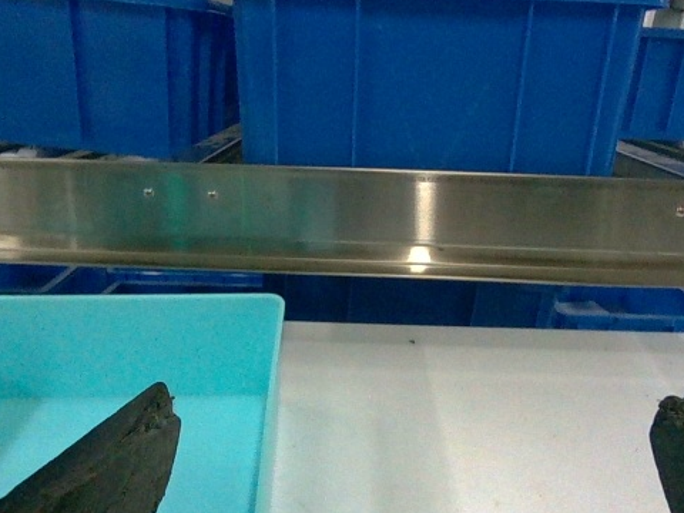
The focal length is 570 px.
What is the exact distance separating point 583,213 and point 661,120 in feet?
1.703

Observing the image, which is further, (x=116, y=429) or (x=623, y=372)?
(x=623, y=372)

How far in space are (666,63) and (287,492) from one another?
851 millimetres

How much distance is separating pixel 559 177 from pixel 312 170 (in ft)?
0.684

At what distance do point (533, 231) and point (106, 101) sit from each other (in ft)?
1.542

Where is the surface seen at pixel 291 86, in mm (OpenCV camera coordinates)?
(-41, -140, 476)

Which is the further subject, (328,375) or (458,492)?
(328,375)

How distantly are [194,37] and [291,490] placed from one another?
1.525ft

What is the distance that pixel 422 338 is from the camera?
0.574 metres

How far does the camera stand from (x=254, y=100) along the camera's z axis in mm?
483

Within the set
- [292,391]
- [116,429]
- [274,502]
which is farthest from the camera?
[292,391]

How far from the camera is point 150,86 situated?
2.055 feet

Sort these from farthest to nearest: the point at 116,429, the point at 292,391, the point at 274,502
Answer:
the point at 292,391 → the point at 274,502 → the point at 116,429

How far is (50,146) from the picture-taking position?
2.167ft

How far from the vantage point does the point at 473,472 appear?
42.4 cm

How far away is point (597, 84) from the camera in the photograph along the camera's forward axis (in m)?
0.456

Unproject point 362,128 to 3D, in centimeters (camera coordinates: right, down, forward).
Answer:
(1.8, -10.8, 48.7)

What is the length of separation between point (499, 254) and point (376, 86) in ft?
0.607

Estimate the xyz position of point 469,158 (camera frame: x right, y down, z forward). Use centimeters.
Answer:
(11.2, -8.5, 49.8)

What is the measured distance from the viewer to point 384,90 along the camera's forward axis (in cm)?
47.5

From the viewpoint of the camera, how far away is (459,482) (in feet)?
1.365

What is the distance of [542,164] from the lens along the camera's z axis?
1.602 ft

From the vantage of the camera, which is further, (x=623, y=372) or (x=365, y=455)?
(x=623, y=372)
